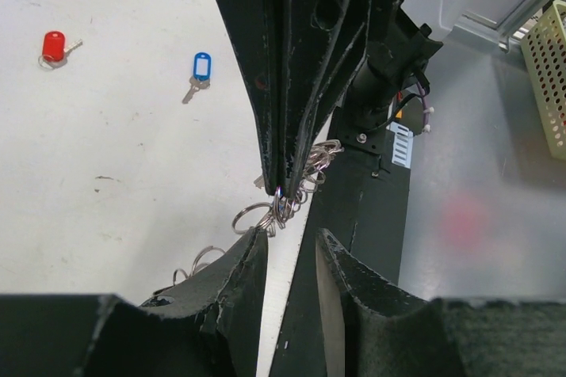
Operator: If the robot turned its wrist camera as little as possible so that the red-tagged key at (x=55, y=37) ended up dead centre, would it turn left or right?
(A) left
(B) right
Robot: A
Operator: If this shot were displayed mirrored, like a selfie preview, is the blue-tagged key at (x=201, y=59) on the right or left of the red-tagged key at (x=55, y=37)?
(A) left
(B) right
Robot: A
